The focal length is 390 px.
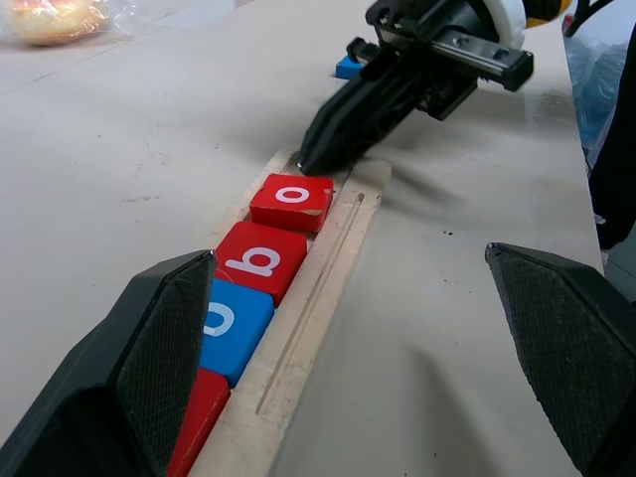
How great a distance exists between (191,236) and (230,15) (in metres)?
0.380

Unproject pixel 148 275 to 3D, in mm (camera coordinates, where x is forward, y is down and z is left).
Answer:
(76, 7, 33)

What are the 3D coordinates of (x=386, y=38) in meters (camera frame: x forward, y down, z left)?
(0.187, -0.097, -0.032)

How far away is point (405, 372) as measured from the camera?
12.3 cm

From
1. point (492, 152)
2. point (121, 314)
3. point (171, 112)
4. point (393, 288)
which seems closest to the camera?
point (121, 314)

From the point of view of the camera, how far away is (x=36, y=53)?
35.2 centimetres

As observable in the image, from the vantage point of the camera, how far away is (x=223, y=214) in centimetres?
18.1

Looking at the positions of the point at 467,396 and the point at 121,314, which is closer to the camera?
the point at 121,314

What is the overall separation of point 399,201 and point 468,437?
0.353 feet

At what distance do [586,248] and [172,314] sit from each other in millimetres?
170

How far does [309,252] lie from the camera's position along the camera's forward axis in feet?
0.508

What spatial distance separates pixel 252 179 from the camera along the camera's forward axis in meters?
0.201

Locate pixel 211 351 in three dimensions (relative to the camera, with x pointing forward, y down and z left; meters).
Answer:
(0.117, 0.033, 0.032)

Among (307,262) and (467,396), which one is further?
(307,262)

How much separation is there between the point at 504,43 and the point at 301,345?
16.4cm

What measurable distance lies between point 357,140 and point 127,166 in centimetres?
12.4

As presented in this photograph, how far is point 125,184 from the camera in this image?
199mm

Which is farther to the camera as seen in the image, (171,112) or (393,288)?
(171,112)

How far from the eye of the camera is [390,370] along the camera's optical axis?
0.124m

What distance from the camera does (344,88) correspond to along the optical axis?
19.0 cm

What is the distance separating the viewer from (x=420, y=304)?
143 mm

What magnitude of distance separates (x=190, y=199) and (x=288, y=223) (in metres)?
0.057

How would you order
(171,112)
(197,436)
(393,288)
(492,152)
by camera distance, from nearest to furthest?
(197,436) → (393,288) → (492,152) → (171,112)
